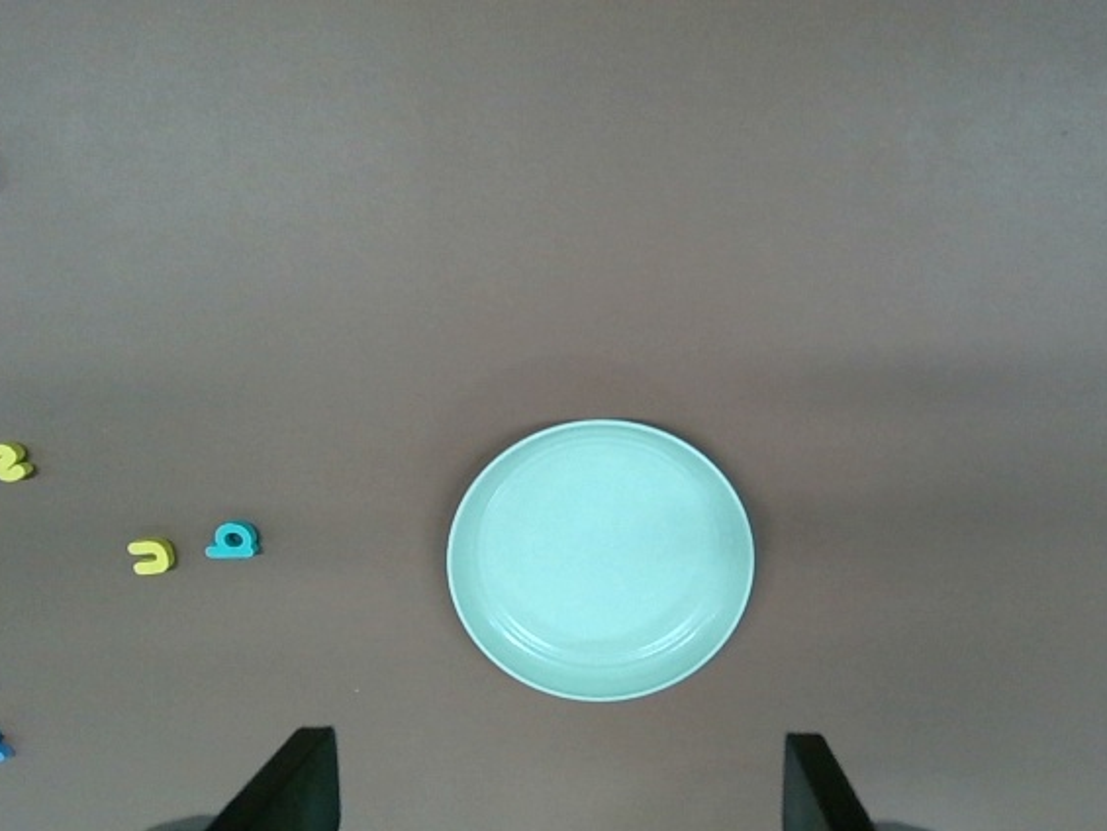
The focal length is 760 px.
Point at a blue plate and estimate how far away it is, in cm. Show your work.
Location: (602, 537)
Opposite edges: (447, 560), (753, 560)
Apparent size = 753 - 447 = 306 px
Actual size ~ 19.8 cm
Distance from the camera = focal length * actual size / apparent size = 760 * 19.8 / 306 = 49.2 cm
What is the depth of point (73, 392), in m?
0.47
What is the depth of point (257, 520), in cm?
50.1
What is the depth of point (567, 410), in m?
0.48
